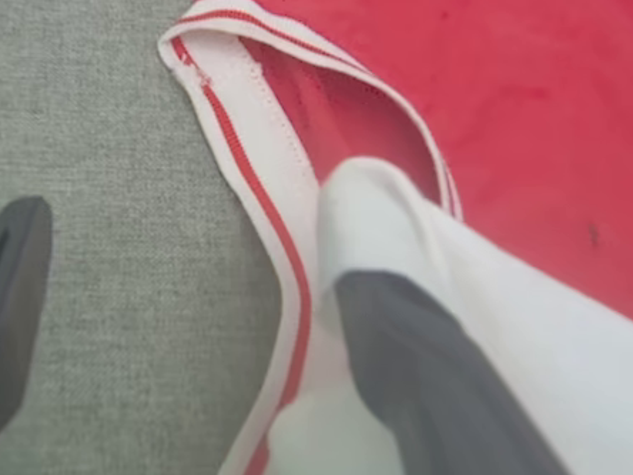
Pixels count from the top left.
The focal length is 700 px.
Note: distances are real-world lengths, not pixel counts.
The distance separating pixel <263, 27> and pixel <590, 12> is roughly 11.7 centimetres.
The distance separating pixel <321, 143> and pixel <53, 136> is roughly 6.8 centimetres.
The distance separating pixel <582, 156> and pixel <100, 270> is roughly 13.8 centimetres.
